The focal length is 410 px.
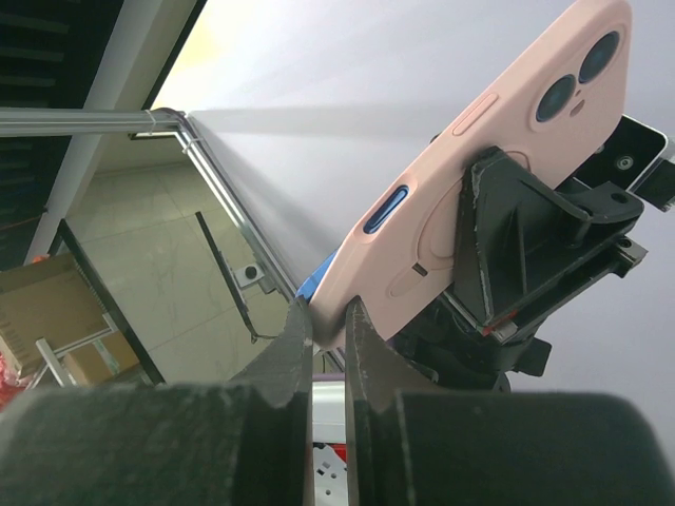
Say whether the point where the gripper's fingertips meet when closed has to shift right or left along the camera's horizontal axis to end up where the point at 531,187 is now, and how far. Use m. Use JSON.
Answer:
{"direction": "right", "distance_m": 0.071}

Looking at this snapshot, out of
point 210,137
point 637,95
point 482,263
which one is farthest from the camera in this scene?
point 210,137

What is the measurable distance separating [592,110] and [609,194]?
0.07 meters

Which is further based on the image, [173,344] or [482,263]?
[173,344]

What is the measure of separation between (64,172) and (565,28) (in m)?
2.91

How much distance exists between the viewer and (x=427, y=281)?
6.65 inches

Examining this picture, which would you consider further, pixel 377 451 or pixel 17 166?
pixel 17 166

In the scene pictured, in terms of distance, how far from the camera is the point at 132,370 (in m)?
2.54

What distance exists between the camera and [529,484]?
0.03 meters

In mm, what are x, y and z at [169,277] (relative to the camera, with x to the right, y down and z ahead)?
(-1216, 138, 2942)

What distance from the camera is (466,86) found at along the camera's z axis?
1.751ft

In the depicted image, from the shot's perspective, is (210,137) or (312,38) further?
(210,137)

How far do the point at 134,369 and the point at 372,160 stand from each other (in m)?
2.47

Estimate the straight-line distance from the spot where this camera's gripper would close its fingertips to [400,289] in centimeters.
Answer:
2.7

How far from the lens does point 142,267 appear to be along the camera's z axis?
2881mm

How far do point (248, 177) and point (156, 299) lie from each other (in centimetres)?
230.5

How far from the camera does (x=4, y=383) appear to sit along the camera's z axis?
102.78 inches

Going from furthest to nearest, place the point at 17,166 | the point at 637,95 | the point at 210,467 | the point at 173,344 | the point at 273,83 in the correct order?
the point at 173,344 > the point at 17,166 > the point at 273,83 > the point at 637,95 > the point at 210,467

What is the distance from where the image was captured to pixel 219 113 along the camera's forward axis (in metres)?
0.81

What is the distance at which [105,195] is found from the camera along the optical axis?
3.02m

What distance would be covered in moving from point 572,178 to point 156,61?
8.077ft

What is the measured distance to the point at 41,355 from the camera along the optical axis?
7.773ft

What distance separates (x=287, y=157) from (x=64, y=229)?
2639 millimetres

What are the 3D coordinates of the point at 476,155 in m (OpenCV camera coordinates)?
(0.044, -0.033, 0.132)

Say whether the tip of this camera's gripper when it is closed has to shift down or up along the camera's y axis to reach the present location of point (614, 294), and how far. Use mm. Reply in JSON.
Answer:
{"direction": "down", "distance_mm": 29}

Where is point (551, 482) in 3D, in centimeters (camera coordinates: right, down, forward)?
(1.5, 1.6, 2.9)

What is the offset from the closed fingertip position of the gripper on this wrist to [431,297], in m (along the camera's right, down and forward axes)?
(0.042, 0.000, 0.031)
